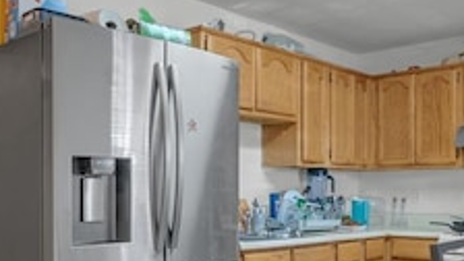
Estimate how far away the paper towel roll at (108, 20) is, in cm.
229.9
